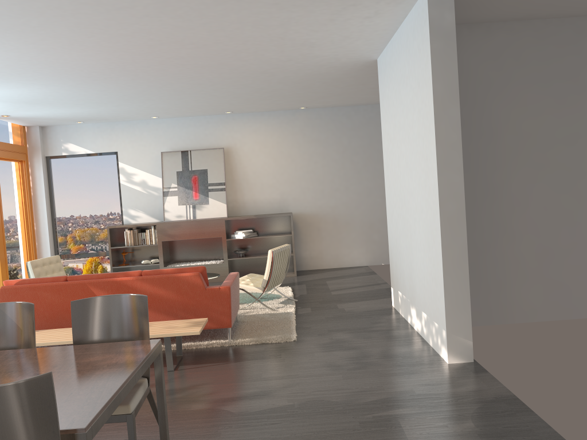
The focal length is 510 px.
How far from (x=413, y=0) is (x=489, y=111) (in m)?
1.52

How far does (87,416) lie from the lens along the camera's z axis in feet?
6.62

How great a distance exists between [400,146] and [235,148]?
5.00m

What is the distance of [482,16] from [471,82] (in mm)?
630

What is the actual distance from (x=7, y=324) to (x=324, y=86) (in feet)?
19.1

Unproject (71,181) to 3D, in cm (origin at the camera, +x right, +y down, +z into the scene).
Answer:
(-434, -67, 995)

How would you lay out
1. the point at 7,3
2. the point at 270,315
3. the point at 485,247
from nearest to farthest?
the point at 7,3 < the point at 485,247 < the point at 270,315

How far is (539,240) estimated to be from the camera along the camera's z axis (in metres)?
5.34

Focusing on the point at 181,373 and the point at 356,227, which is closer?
the point at 181,373

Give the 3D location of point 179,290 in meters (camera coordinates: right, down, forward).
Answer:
(-1.15, 0.76, 5.16)

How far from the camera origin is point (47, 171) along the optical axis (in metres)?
9.91

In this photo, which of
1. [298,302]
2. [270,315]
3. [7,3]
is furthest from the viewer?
[298,302]

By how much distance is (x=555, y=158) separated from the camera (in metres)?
5.30

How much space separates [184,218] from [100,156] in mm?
2146

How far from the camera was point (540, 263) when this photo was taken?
17.5 feet

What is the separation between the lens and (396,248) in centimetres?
607

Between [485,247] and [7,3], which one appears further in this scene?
[485,247]

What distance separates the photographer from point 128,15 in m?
4.35

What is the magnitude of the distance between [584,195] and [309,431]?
155 inches

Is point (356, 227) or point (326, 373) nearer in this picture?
point (326, 373)

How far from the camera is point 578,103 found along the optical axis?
5281mm

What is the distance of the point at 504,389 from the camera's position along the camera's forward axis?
3705mm

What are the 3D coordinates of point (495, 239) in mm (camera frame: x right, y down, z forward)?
(2119, 254, 5331)
